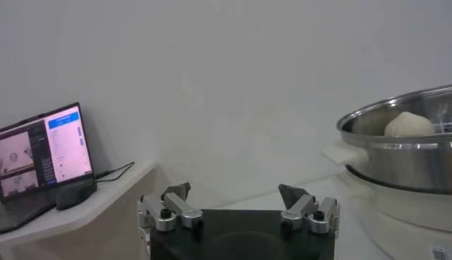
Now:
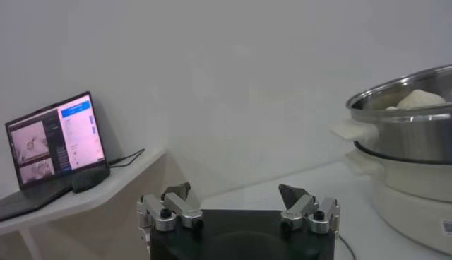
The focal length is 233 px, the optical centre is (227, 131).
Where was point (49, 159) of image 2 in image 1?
[33, 171]
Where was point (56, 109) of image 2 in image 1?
[42, 120]
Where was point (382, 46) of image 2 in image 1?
[371, 66]
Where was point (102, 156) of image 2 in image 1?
[89, 169]
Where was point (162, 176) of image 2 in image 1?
[151, 190]
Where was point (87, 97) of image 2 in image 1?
[76, 108]
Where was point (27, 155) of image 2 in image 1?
[10, 166]
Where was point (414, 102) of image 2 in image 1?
[403, 125]
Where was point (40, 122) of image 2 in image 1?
[25, 133]
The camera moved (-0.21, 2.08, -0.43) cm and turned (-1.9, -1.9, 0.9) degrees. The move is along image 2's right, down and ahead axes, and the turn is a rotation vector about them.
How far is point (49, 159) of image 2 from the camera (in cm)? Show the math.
Match in image 1: (33, 171)
Lens distortion: small
With the camera's turn undone = (33, 171) rotated by (1.9, 1.9, -0.9) degrees = (47, 165)
Parallax in y = 165 - 159 = 6 px, too small to triangulate
Depth: about 77.5 cm
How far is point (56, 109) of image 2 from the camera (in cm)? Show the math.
Match in image 1: (42, 120)
Lens distortion: small
With the camera's turn undone = (42, 120) rotated by (1.9, 1.9, -0.9) degrees = (54, 115)
Parallax in y = 115 - 109 = 6 px, too small to triangulate
Depth: about 76.9 cm
